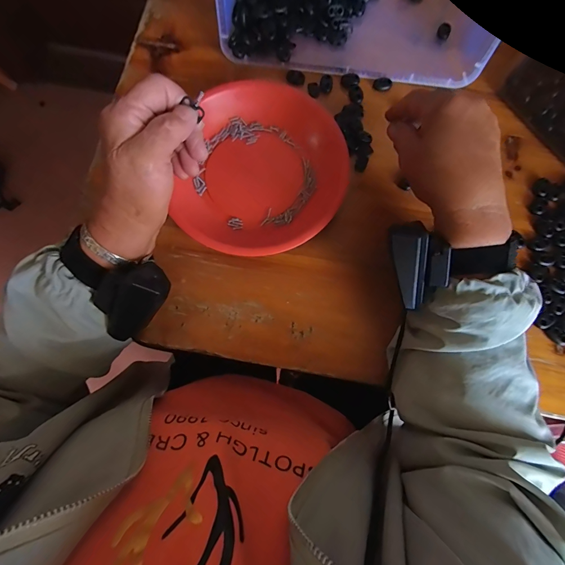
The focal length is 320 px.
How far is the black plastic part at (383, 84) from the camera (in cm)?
38.4
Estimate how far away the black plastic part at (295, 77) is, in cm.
38.4
